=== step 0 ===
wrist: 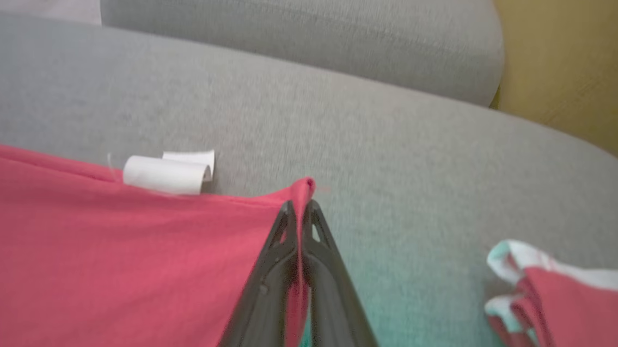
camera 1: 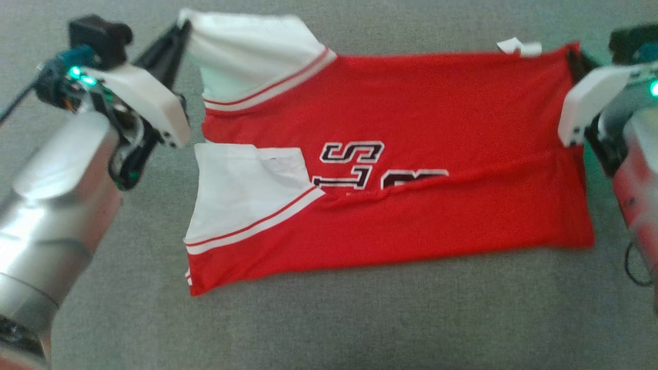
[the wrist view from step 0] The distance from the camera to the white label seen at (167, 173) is 11 centimeters.
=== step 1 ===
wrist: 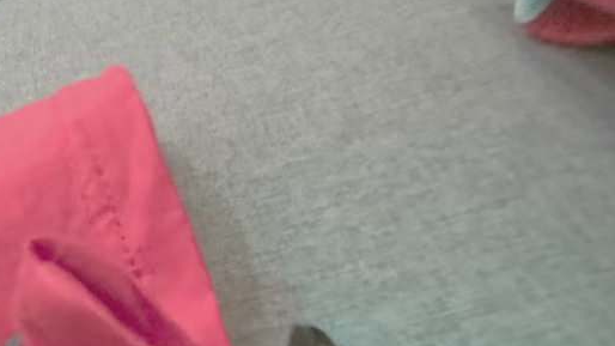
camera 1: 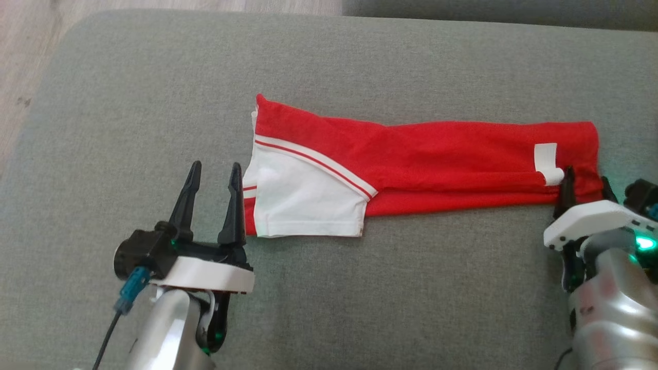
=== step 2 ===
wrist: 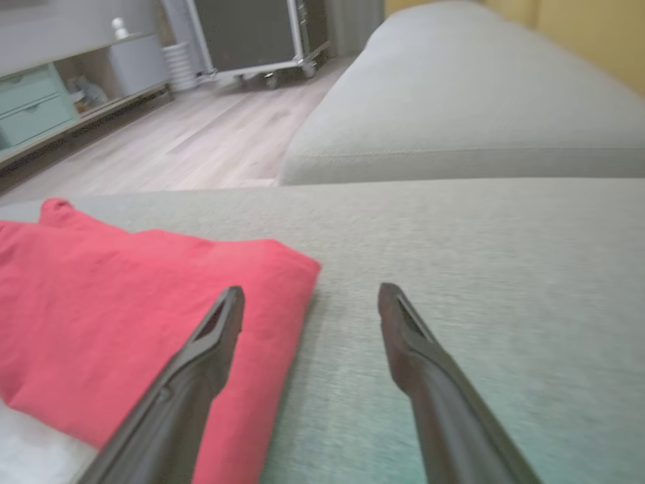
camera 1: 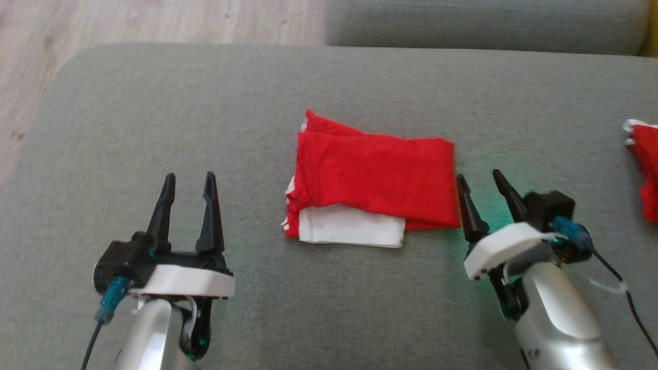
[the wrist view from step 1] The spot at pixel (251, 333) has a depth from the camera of 10 centimeters.
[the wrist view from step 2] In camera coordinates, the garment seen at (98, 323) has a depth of 14 centimeters.
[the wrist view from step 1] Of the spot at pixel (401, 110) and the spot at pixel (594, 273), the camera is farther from the spot at pixel (401, 110).
